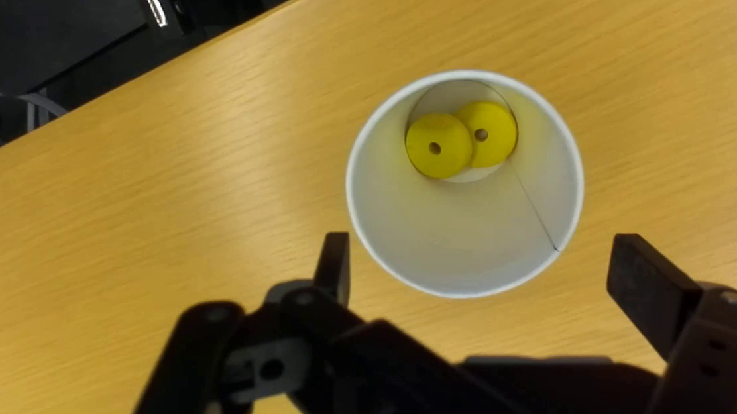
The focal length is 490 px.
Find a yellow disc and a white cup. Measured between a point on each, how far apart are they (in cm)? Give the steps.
Yellow disc: pixel (439, 148), depth: about 27.7 cm
White cup: pixel (468, 232), depth: about 23.8 cm
Offset across the image: about 4.5 cm
Depth offset = 27.7 - 23.8 = 3.9 cm
Total distance = sqrt(offset across the image^2 + depth offset^2) = sqrt(4.5^2 + 3.9^2) = 6.0 cm
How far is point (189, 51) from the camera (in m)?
0.298
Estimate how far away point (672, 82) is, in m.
0.258
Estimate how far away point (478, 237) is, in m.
0.230
